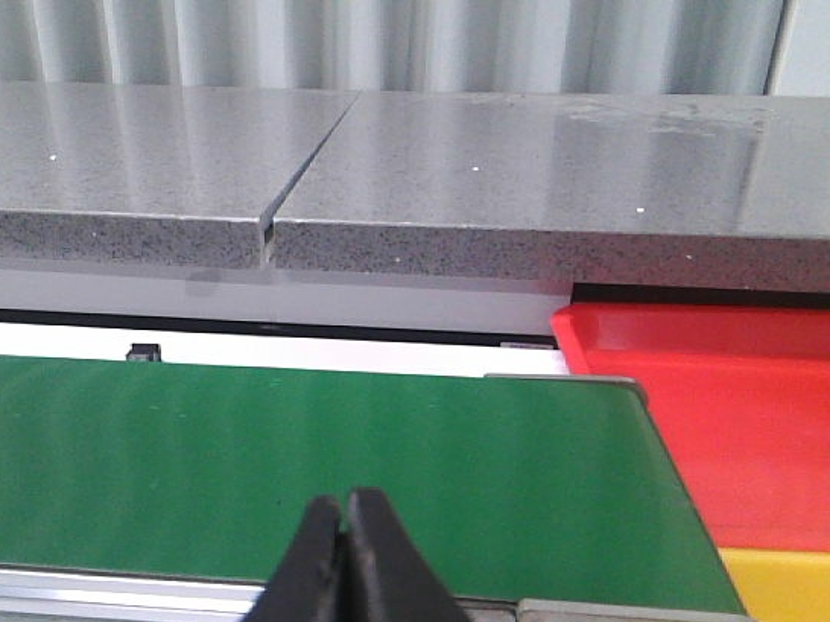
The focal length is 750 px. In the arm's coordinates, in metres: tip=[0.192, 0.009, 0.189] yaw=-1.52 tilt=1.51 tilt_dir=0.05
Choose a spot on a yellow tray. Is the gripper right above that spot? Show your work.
Yellow tray: pixel (785, 586)
Spot straight below the gripper: below the image
Gap right in the image ≈ 0.188 m
Gap up in the image ≈ 0.161 m
Image right, in the arm's axes = (cos(yaw), sin(yaw)) = (cos(-1.52), sin(-1.52)) = (0.051, -0.999)
Image up, in the arm's axes = (-sin(yaw), cos(yaw)) = (0.999, 0.051)
Move = gap right × image right + gap up × image up = 0.188 × (0.051, -0.999) + 0.161 × (0.999, 0.051) = (0.170, -0.180) m
Goal = tip + move = (0.192, 0.009) + (0.170, -0.180) = (0.362, -0.171) m
Distance to move = √(0.170² + (-0.180)²) = 0.248 m
Lined up (within 0.02 m)? 0.248 ≥ 0.02, so no
